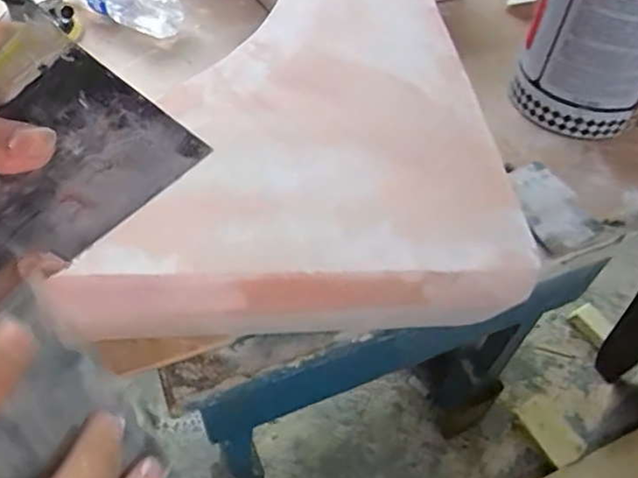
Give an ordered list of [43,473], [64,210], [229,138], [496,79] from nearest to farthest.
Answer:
[43,473] → [64,210] → [229,138] → [496,79]

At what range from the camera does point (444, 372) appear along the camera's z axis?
51.50 inches

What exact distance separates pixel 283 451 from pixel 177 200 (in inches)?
35.29

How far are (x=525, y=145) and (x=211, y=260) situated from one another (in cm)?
49.5

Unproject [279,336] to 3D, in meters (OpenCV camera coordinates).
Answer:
(-0.036, 0.089, 0.507)

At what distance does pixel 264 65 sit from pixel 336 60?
74mm

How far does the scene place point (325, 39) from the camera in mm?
556

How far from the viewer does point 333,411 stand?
121.6 centimetres

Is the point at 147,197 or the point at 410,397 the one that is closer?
the point at 147,197

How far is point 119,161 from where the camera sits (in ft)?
0.78

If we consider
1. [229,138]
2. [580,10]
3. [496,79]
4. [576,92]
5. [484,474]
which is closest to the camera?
[229,138]

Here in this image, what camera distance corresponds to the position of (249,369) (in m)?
0.49

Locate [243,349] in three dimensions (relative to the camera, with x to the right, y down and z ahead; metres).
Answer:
(-0.068, 0.100, 0.502)

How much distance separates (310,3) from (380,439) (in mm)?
924

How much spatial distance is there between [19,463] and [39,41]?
17.5 cm

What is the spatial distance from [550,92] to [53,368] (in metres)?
0.64

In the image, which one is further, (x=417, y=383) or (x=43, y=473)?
(x=417, y=383)

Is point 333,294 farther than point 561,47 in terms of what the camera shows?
No

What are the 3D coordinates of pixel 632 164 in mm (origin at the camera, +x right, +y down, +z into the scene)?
(386, -93, 685)

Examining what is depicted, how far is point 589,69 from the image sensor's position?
2.055ft

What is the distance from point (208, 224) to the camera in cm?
40.6

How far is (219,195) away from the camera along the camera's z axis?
0.43m

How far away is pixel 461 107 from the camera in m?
0.49
